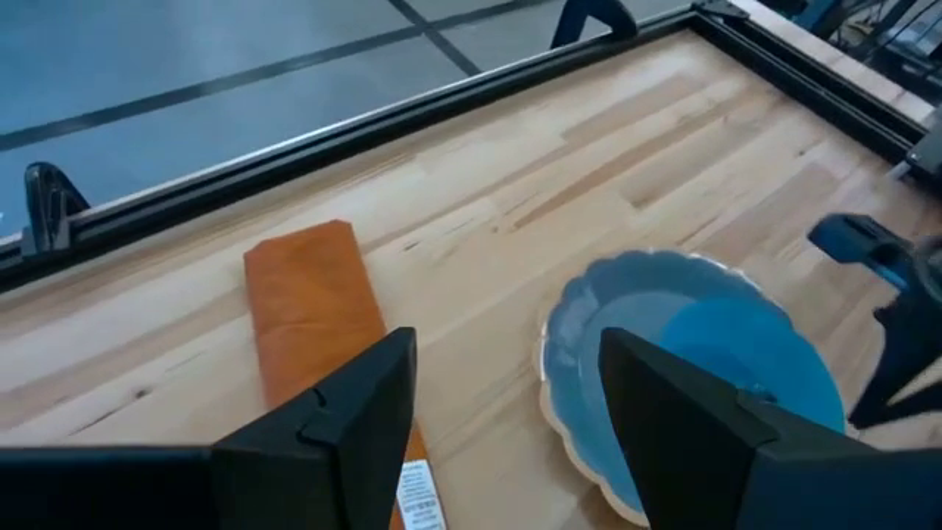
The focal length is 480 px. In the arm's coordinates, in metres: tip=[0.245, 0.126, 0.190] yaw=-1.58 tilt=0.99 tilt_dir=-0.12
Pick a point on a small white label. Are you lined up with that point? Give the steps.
Small white label: pixel (417, 495)
Spot straight below the gripper: (442, 504)
Offset right in the picture ≈ -0.014 m
Offset up in the picture ≈ 0.004 m
Picture right, in the arm's axes = (cos(yaw), sin(yaw)) = (cos(-1.58), sin(-1.58)) = (-0.009, -1.000)
Picture up, in the arm's axes = (-sin(yaw), cos(yaw)) = (1.000, -0.009)
Move = offset right × picture right + offset up × picture up = -0.014 × (-0.009, -1.000) + 0.004 × (1.000, -0.009) = (0.004, 0.014) m
Target = tip + move = (0.245, 0.126) + (0.004, 0.014) = (0.249, 0.140) m
Distance to move = √(0.004² + 0.014²) = 0.015 m
Lined up (within 0.02 m)? 0.015 < 0.02, so yes
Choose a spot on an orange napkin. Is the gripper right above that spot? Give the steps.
Orange napkin: pixel (315, 309)
Spot straight below the gripper: (442, 504)
Offset right in the picture ≈ -0.087 m
Offset up in the picture ≈ 0.111 m
Picture right, in the arm's axes = (cos(yaw), sin(yaw)) = (cos(-1.58), sin(-1.58)) = (-0.009, -1.000)
Picture up, in the arm's axes = (-sin(yaw), cos(yaw)) = (1.000, -0.009)
Move = offset right × picture right + offset up × picture up = -0.087 × (-0.009, -1.000) + 0.111 × (1.000, -0.009) = (0.112, 0.086) m
Target = tip + move = (0.245, 0.126) + (0.112, 0.086) = (0.357, 0.212) m
Distance to move = √(0.112² + 0.086²) = 0.141 m
Lined up (within 0.02 m)? 0.141 ≥ 0.02, so no
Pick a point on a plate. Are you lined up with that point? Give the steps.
Plate: pixel (639, 289)
Spot straight below the gripper: (442, 504)
Offset right in the picture ≈ 0.152 m
Offset up in the picture ≈ 0.161 m
Picture right, in the arm's axes = (cos(yaw), sin(yaw)) = (cos(-1.58), sin(-1.58)) = (-0.009, -1.000)
Picture up, in the arm's axes = (-sin(yaw), cos(yaw)) = (1.000, -0.009)
Move = offset right × picture right + offset up × picture up = 0.152 × (-0.009, -1.000) + 0.161 × (1.000, -0.009) = (0.160, -0.153) m
Target = tip + move = (0.245, 0.126) + (0.160, -0.153) = (0.405, -0.027) m
Distance to move = √(0.160² + (-0.153)²) = 0.221 m
Lined up (within 0.02 m)? 0.221 ≥ 0.02, so no
